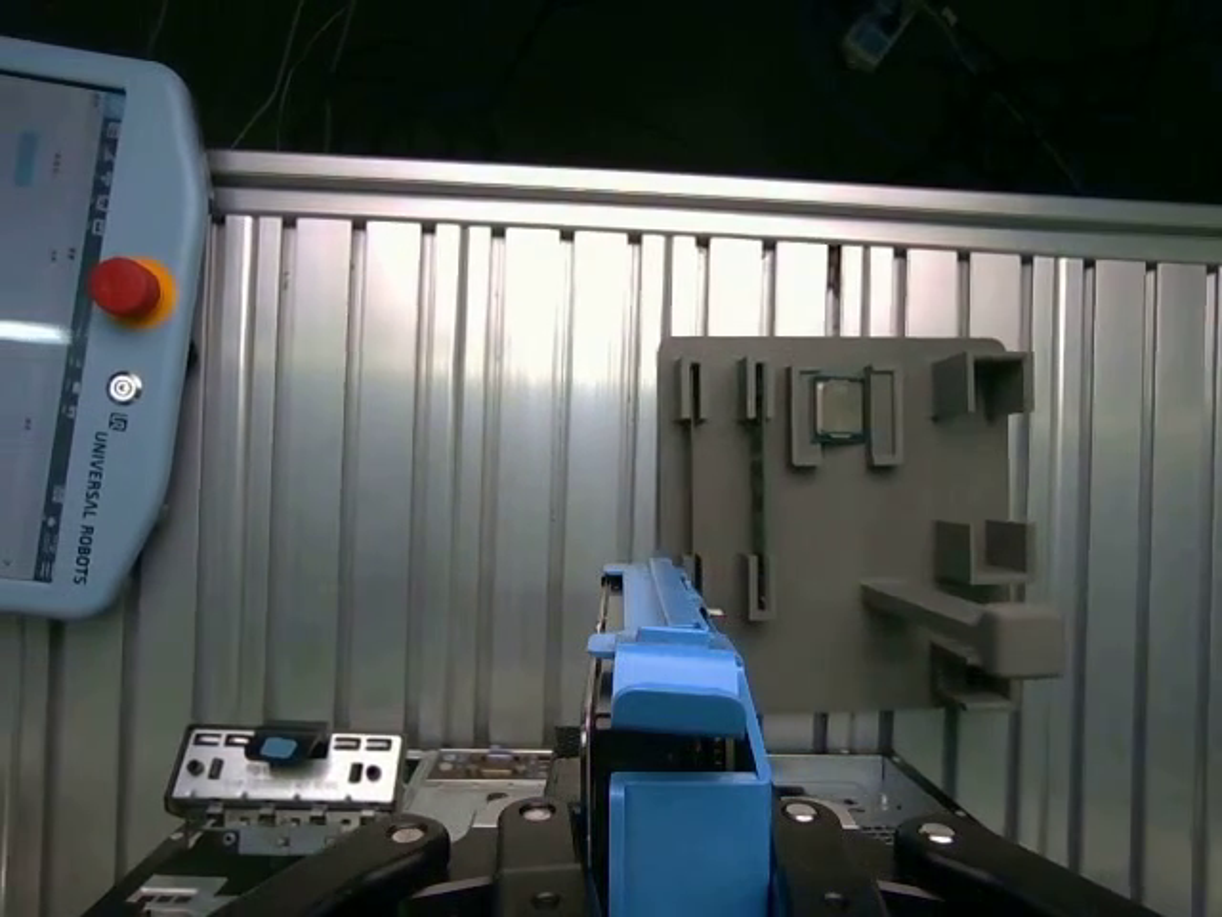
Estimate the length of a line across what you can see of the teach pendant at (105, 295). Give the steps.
Physical span ≈ 28.9 cm
Endpoints: (105, 56), (105, 608)
Span in pixels = 608 - 56 = 552 px
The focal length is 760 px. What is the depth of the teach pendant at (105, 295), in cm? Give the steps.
Distance from the camera = focal length × physical span / span in pixels = 760 × 28.9 / 552 = 39.8 cm
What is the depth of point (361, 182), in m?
0.432
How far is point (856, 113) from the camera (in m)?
1.300
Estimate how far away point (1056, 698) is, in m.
0.452
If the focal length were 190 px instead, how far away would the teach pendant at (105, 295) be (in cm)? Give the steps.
Distance from the camera = focal length × physical span / span in pixels = 190 × 28.9 / 552 = 9.9 cm
